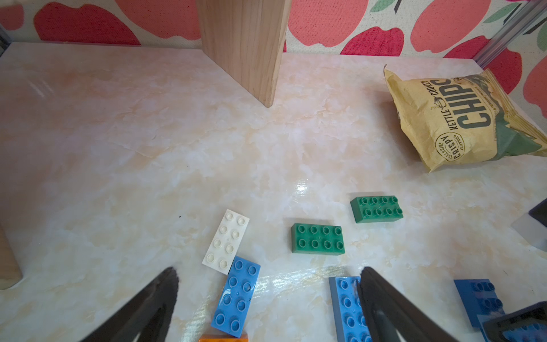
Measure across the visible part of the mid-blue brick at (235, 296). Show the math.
True span ≈ 3.0 cm
Edges: (222, 292), (250, 301)
Apparent span = √((250 - 222)² + (301 - 292)²) = 29 px
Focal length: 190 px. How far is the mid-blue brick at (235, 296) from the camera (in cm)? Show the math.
Distance = focal length · true span / apparent span = 190 · 3.0 / 29 = 19.7 cm
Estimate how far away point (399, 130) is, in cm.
38.4
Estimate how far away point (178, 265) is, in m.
0.225
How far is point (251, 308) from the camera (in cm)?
21.5
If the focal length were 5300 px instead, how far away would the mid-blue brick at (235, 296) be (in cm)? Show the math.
Distance = focal length · true span / apparent span = 5300 · 3.0 / 29 = 548.3 cm
